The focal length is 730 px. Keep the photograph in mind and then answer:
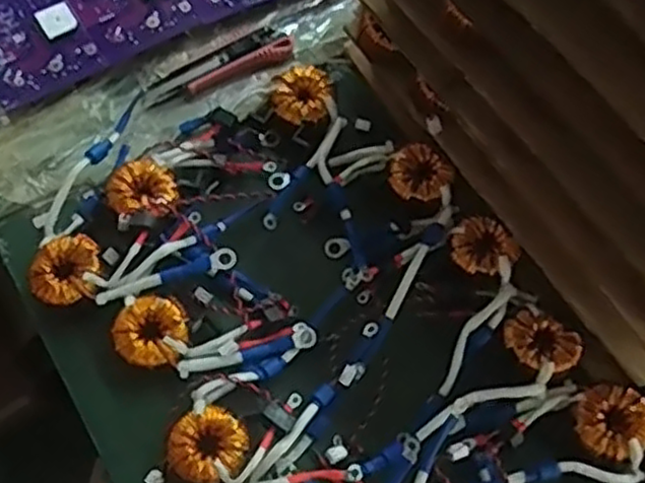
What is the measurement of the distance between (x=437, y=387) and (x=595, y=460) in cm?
12.7

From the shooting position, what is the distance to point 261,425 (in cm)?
55.6

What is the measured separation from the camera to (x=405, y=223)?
25.58 inches

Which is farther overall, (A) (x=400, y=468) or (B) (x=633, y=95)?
(A) (x=400, y=468)

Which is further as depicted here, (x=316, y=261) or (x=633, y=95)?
(x=316, y=261)

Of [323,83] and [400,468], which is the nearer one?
[400,468]

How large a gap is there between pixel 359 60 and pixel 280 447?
381 mm

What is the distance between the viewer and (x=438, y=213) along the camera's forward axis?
638 millimetres

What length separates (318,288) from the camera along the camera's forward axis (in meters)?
0.631

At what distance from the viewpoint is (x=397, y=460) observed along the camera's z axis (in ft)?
1.785

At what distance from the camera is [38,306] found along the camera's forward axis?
23.70 inches

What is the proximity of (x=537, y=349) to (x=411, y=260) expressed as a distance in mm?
122

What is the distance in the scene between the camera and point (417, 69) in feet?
2.010

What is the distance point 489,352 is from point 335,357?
0.410ft

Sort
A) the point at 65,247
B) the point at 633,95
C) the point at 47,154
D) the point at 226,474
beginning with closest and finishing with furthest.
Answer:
1. the point at 633,95
2. the point at 226,474
3. the point at 65,247
4. the point at 47,154

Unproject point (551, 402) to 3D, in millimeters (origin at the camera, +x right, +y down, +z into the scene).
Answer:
(179, 126, 581)

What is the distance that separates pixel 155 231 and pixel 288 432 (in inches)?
7.72

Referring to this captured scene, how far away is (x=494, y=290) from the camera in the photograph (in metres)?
0.611

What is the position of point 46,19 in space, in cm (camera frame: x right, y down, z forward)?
(-25.6, -20.6, 66.9)

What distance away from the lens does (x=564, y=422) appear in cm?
57.4

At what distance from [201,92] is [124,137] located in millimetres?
90

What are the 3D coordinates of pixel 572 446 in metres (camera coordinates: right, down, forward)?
(0.189, 0.156, 0.564)

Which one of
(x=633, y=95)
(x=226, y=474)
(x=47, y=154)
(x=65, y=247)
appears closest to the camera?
(x=633, y=95)
